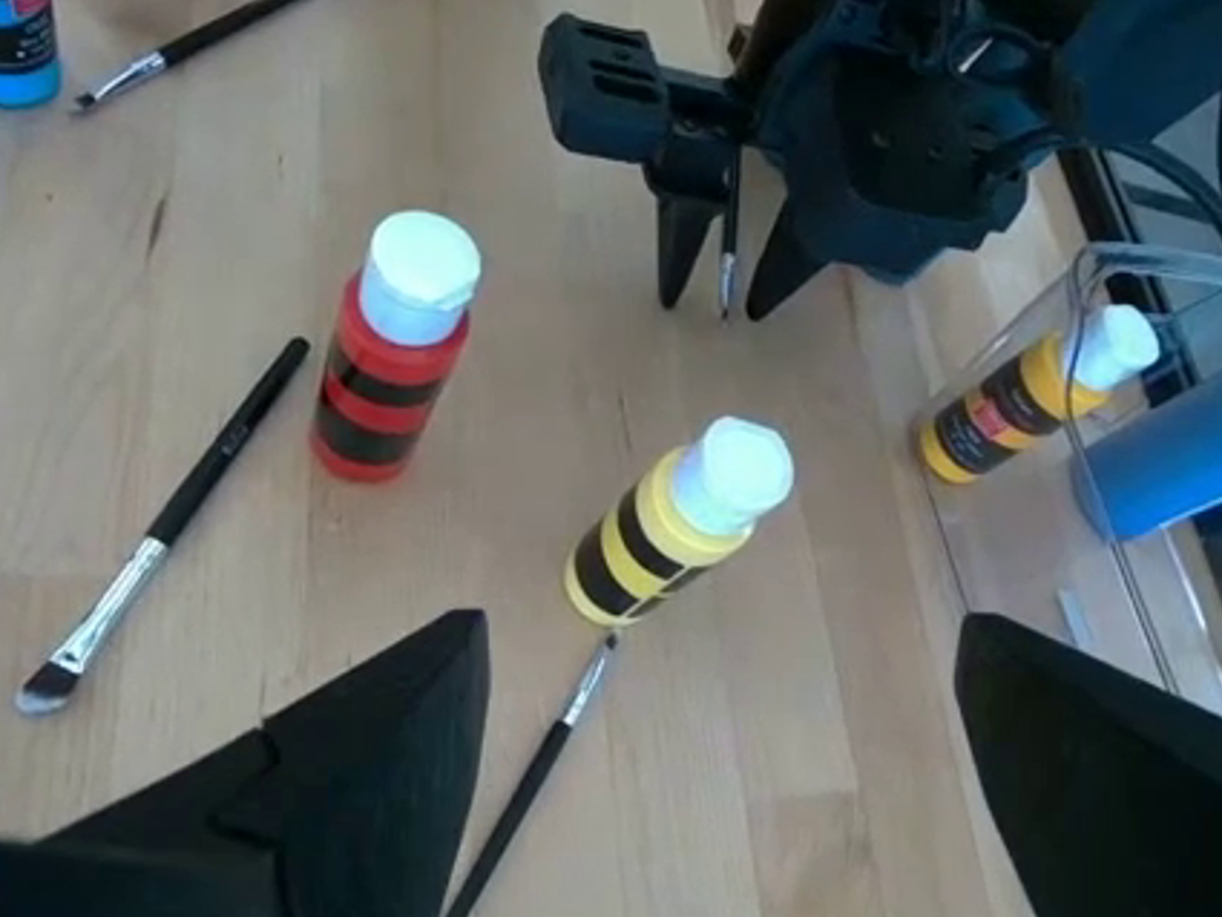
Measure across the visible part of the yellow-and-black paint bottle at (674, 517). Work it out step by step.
True size ≈ 3.1 cm
Opposite edges: (639, 482), (718, 561)
Apparent size = √((718 − 639)² + (561 − 482)²) = 112 px
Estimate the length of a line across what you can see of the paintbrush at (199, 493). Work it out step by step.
True size ≈ 13.3 cm
Opposite edges: (29, 714), (307, 355)
Apparent size = √((307 − 29)² + (714 − 355)²) = 454 px
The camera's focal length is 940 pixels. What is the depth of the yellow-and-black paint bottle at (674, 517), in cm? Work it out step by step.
Depth = focal length × true size ÷ apparent size = 940 × 3.1 ÷ 112 = 26.0 cm
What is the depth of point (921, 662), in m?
0.366
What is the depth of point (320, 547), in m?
0.289
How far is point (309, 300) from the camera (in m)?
0.321
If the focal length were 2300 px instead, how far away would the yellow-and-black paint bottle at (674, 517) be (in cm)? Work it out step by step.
Depth = focal length × true size ÷ apparent size = 2300 × 3.1 ÷ 112 = 63.7 cm
